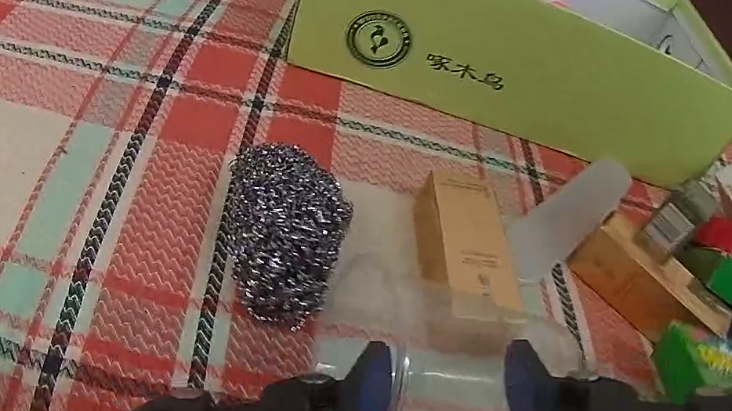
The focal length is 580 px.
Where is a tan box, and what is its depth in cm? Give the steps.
Pixel: (651, 295)
Opposite edges: (626, 319), (678, 261)
Apparent size = sqrt((678 - 626)^2 + (319 - 261)^2) = 78 px
Real size ≈ 3.8 cm
Distance = focal length * real size / apparent size = 580 * 3.8 / 78 = 28.3 cm
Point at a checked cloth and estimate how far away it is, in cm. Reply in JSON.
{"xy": [50, 83], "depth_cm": 22.9}
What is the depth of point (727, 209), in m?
0.346
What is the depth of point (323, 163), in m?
0.267
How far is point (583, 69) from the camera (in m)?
0.309
